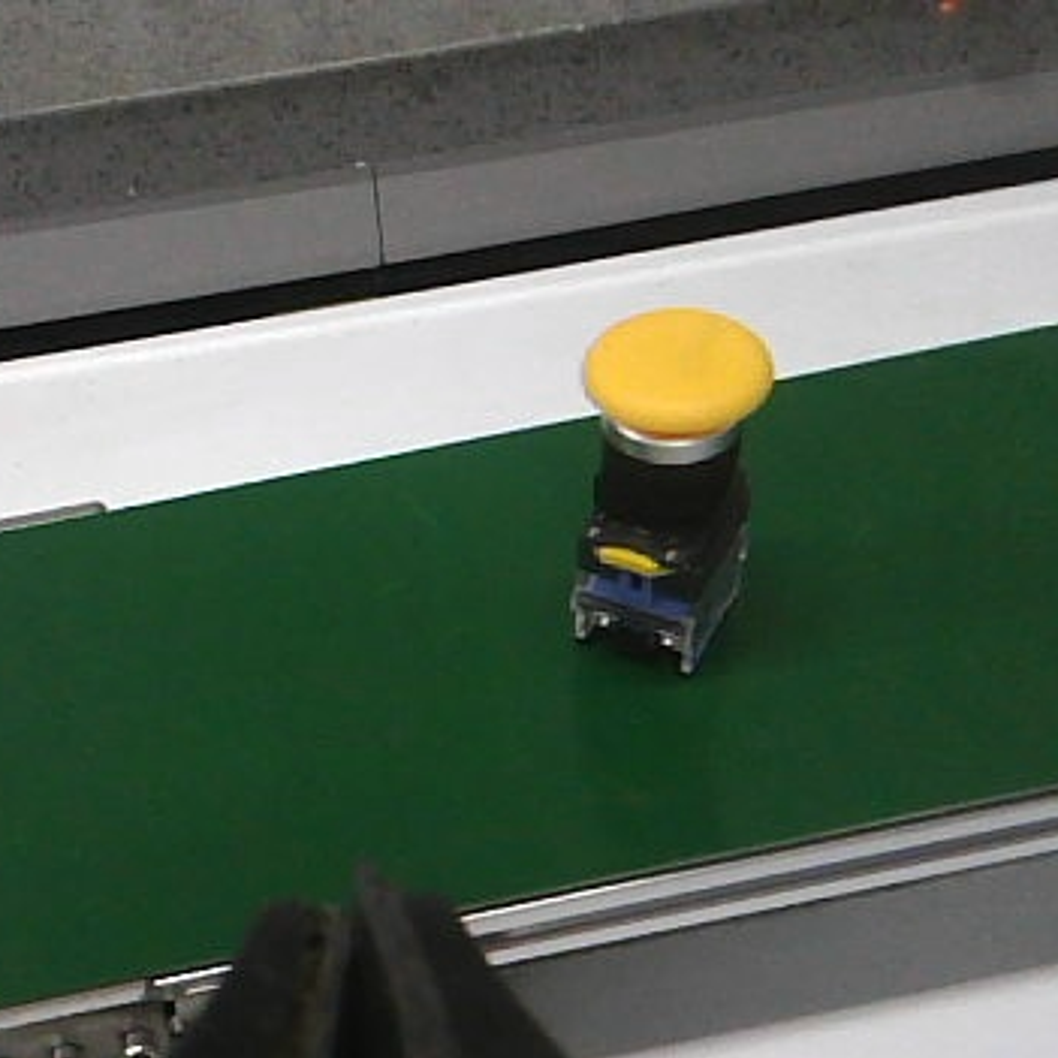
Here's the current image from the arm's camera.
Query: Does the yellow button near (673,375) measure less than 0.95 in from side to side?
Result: no
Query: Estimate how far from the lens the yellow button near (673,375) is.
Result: 29.0 cm
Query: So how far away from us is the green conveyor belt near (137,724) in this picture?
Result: 35.1 cm
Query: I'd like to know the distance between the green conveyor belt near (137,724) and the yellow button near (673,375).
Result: 14.8 cm
